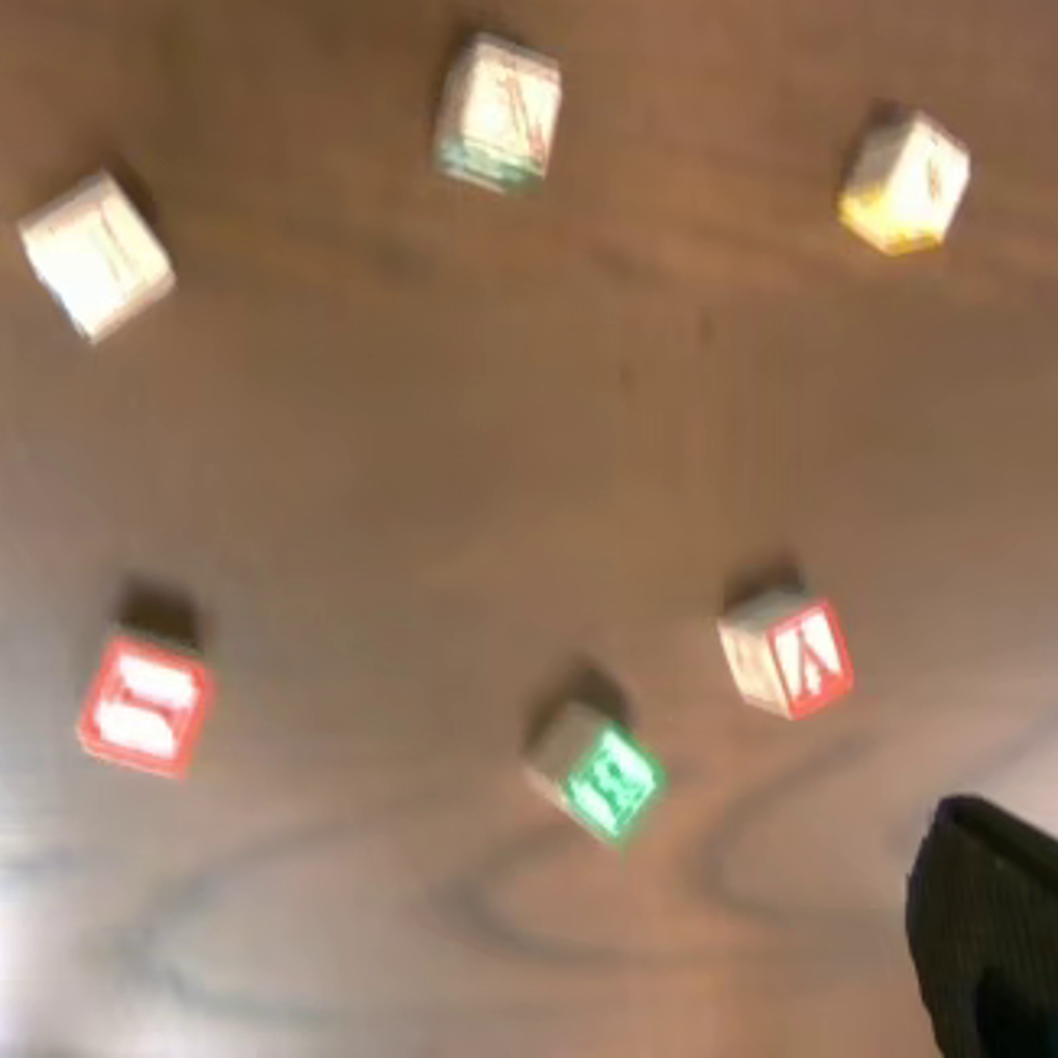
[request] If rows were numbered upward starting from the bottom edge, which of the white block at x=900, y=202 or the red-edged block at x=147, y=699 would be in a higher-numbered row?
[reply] the white block
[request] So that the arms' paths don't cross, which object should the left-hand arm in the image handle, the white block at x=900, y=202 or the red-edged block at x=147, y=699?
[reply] the red-edged block
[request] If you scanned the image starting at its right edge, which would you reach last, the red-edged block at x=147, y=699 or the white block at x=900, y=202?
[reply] the red-edged block
